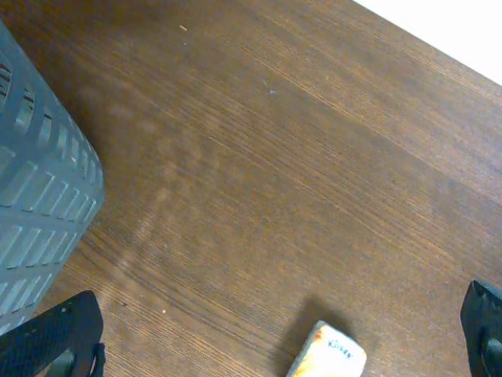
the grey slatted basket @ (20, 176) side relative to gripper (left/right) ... left
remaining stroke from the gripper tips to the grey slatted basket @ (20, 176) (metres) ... 0.093
